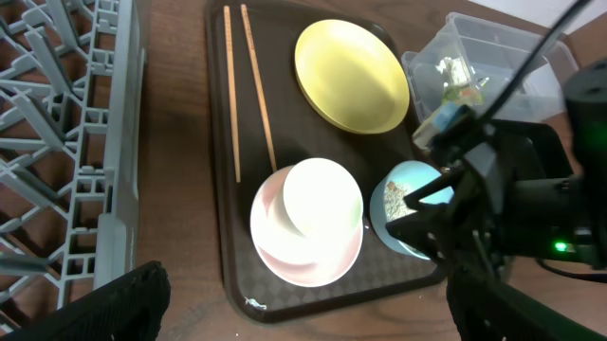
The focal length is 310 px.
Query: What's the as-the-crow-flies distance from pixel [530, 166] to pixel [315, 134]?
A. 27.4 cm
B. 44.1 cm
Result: B
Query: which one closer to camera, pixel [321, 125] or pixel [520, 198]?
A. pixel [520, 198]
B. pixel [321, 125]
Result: A
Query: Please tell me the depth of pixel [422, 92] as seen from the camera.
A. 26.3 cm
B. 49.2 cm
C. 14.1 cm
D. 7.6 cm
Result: B
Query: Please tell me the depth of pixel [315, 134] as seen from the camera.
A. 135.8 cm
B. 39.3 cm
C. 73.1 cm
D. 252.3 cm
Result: B
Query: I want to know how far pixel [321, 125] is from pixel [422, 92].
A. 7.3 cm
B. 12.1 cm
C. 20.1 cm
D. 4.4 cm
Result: C
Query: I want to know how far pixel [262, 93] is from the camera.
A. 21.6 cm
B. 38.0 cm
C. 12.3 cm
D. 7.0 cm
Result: B
